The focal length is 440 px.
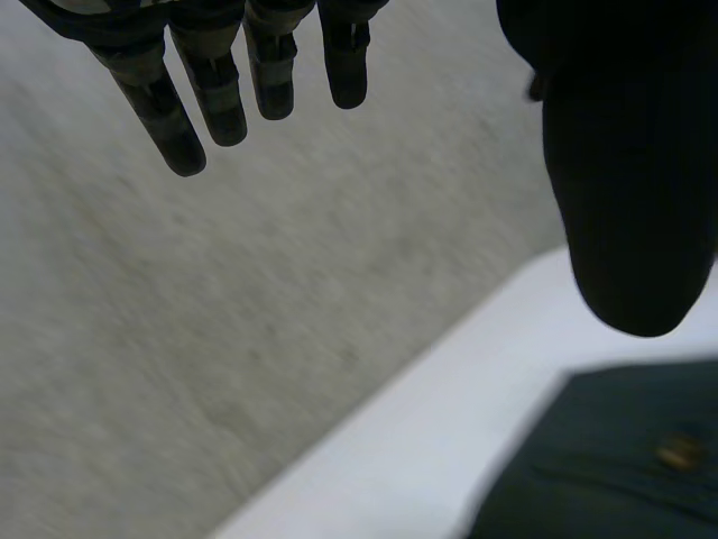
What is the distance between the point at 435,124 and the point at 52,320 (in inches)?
25.99

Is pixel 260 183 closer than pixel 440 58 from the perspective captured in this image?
Yes

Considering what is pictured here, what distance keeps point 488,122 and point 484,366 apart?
0.543 metres

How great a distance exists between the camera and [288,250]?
629mm

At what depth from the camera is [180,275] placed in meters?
0.558

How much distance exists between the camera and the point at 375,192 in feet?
2.341

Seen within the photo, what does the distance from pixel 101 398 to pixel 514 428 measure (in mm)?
441

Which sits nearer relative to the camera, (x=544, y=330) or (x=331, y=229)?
(x=544, y=330)

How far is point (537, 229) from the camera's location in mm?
869

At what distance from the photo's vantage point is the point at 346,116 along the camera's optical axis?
2.348 feet

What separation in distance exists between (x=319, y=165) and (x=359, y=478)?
0.445 metres

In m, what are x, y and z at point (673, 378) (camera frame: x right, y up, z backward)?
(0.221, -0.075, -0.308)

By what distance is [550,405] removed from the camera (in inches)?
14.33

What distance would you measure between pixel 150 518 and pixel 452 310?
1.672ft

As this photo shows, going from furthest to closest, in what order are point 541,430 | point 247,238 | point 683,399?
point 247,238 > point 541,430 > point 683,399

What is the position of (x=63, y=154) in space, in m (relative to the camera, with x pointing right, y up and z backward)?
(-0.356, 0.143, -0.524)

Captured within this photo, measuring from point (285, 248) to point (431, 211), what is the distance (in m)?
0.272

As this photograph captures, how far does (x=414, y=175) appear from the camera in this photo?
2.480 ft

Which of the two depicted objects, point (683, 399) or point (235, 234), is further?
point (235, 234)

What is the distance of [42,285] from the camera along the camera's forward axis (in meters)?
0.490

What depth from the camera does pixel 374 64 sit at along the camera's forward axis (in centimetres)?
76.1

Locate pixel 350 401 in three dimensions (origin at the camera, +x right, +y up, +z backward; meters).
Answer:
(-0.014, -0.183, -0.628)

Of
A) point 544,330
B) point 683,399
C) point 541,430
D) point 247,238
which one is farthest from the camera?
point 247,238
